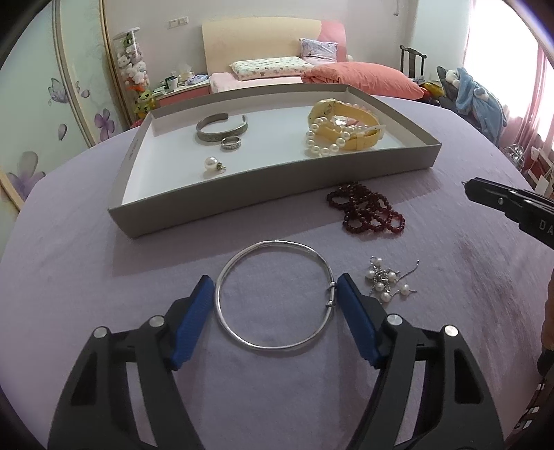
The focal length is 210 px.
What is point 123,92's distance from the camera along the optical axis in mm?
1290

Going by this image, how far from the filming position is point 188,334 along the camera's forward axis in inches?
3.00

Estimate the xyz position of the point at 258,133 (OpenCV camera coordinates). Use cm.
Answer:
(-2.1, -10.9, 23.2)

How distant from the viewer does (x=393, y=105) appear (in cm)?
34.4

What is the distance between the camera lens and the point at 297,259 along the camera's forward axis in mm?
135

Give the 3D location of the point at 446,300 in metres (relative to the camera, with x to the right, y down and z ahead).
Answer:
(0.122, 0.054, 0.110)

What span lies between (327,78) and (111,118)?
1.695 meters

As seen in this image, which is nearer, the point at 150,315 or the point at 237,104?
the point at 150,315

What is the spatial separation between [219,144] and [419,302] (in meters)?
0.239

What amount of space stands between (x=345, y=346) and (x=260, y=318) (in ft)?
0.166

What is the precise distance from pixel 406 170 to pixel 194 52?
7.035 ft

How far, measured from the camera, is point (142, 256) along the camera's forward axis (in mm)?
135

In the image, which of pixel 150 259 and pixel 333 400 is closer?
pixel 333 400

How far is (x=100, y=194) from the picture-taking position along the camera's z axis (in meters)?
0.182

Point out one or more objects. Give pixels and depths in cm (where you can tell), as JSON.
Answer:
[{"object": "grey metal cuff", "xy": [222, 130], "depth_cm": 24.0}, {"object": "shallow grey cardboard tray", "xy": [277, 180], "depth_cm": 14.8}, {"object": "thin silver wire bangle", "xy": [275, 294]}, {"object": "loose pearl pendant", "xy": [212, 163], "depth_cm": 18.2}, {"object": "lilac bedspread", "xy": [104, 277], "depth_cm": 12.2}]

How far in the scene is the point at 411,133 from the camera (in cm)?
21.5

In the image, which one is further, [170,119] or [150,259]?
[170,119]

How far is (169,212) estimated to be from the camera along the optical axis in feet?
0.450
